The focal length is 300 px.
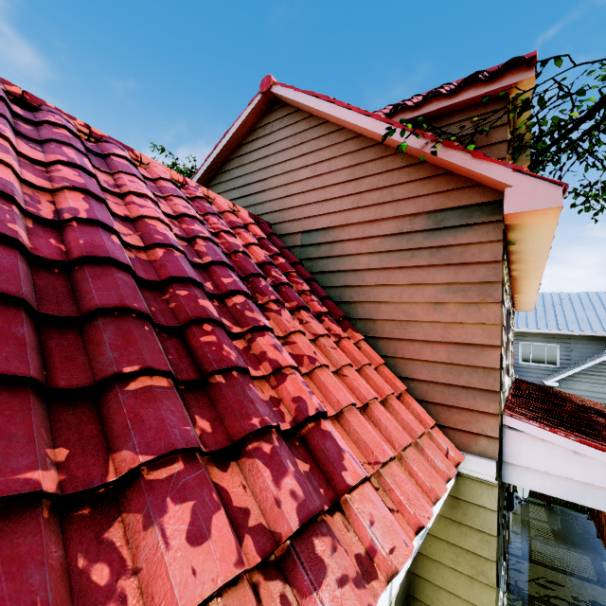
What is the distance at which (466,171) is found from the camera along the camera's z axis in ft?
12.4

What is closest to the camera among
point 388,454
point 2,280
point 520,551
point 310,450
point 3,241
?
point 2,280

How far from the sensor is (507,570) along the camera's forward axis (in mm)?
5508

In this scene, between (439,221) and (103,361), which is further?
(439,221)

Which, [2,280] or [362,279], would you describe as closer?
[2,280]

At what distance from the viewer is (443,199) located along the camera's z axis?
404 centimetres

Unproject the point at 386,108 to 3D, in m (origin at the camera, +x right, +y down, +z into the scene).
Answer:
(1.54, -3.58, 5.57)

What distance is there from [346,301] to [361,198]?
5.41ft

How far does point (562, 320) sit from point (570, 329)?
1.44 m

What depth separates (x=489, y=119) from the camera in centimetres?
429

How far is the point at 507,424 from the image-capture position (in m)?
3.33

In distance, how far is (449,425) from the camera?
361 cm

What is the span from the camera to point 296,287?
4.12 metres

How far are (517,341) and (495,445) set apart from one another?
65.8 ft

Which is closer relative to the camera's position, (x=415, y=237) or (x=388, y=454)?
(x=388, y=454)

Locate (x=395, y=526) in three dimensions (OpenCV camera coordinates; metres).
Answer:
(0.54, 1.31, 1.78)

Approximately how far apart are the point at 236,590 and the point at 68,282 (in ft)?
5.37

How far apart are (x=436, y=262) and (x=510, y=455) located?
235cm

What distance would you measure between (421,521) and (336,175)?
4.76 meters

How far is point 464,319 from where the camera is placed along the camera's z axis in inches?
145

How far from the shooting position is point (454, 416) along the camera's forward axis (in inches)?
142

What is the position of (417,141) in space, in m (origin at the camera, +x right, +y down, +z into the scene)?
(1.54, -2.18, 4.09)

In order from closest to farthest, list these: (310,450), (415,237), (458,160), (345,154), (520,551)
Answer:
(310,450) → (458,160) → (415,237) → (345,154) → (520,551)
